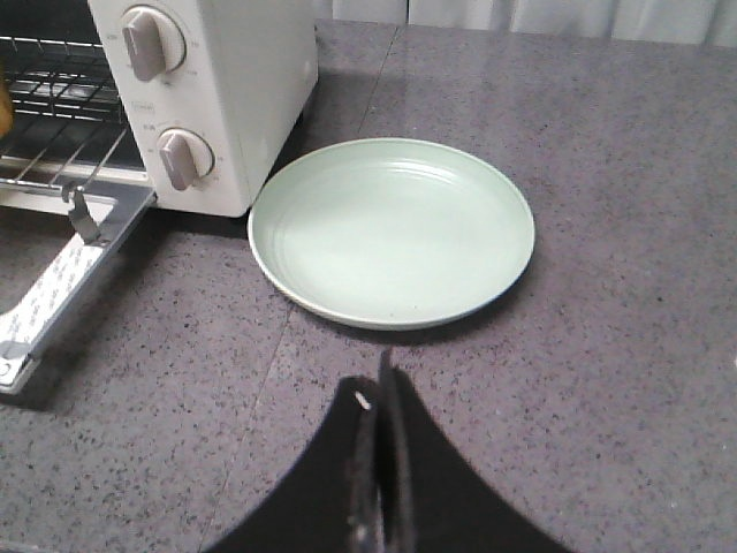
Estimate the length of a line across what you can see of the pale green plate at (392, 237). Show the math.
Physical size: about 19.1 cm
Edge pixels: (248, 234), (534, 234)
Apparent size = 534 - 248 = 286 px
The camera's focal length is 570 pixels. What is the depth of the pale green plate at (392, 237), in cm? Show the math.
Distance = focal length * physical size / apparent size = 570 * 19.1 / 286 = 38.1 cm
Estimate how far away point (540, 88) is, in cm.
58.0
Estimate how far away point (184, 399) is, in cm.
32.2
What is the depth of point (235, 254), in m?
0.406
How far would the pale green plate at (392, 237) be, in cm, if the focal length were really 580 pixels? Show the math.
Distance = focal length * physical size / apparent size = 580 * 19.1 / 286 = 38.7 cm
